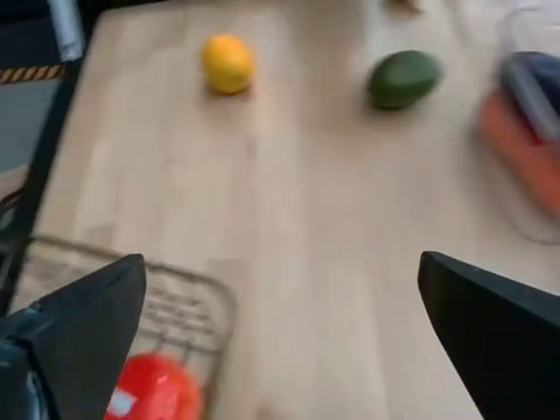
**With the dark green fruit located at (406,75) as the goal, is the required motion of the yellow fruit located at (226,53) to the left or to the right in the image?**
right

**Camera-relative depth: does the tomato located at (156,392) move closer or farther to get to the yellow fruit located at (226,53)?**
farther

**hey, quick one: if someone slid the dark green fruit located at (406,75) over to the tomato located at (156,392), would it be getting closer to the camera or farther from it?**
closer

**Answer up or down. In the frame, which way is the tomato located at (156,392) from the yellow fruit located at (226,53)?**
down

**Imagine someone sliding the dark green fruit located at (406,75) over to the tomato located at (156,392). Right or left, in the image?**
left

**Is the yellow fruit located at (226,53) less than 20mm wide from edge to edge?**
no

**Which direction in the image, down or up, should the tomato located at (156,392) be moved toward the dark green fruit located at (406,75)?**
up

